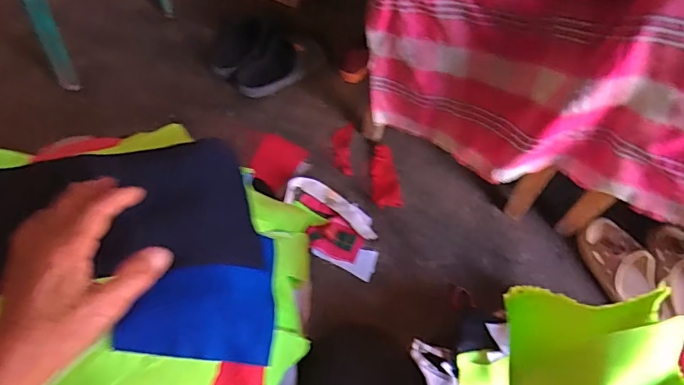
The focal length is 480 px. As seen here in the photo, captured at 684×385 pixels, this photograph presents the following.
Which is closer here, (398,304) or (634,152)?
(634,152)

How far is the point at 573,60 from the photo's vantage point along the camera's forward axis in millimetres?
644

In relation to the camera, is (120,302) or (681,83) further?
(681,83)

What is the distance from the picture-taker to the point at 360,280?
0.901 metres

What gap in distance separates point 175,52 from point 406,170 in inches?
24.56

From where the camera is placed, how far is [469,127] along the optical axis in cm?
83.7

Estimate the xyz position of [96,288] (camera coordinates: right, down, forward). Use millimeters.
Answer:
(-159, 62, 312)

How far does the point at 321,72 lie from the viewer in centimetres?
123.5

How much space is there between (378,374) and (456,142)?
0.556m

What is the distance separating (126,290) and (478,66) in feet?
2.063

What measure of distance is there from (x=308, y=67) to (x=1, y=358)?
1.048 metres

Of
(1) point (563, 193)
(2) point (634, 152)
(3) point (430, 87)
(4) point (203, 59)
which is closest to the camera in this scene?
(2) point (634, 152)

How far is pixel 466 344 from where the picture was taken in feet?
2.383

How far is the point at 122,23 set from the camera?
1.154 metres

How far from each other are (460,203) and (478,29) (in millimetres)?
398

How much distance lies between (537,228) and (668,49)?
1.659ft

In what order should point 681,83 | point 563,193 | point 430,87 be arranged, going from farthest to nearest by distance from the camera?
point 563,193
point 430,87
point 681,83

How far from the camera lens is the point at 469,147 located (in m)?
0.849

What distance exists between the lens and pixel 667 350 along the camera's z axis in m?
0.305

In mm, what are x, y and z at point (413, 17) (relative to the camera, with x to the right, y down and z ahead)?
(116, -284, 781)

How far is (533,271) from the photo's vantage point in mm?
929

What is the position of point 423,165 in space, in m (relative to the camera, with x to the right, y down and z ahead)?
(0.176, -0.059, 1.043)

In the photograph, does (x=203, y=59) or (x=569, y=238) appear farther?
(x=203, y=59)
